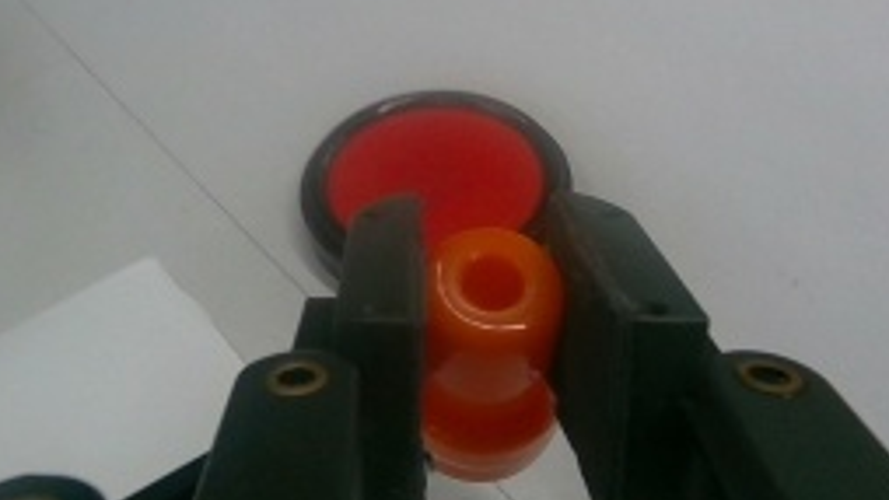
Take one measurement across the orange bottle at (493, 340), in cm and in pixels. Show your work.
Real span ≈ 3.3 cm
Opposite edges: (488, 481), (497, 229)
Span in pixels = √((497 − 488)² + (481 − 229)²) = 252 px
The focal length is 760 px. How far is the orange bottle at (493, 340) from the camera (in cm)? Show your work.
Distance from the camera = focal length × real span / span in pixels = 760 × 3.3 / 252 = 10.0 cm
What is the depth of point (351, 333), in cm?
7.5
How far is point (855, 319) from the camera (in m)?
0.169
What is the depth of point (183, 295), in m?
0.189
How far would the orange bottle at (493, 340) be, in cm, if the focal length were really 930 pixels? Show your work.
Distance from the camera = focal length × real span / span in pixels = 930 × 3.3 / 252 = 12.2 cm
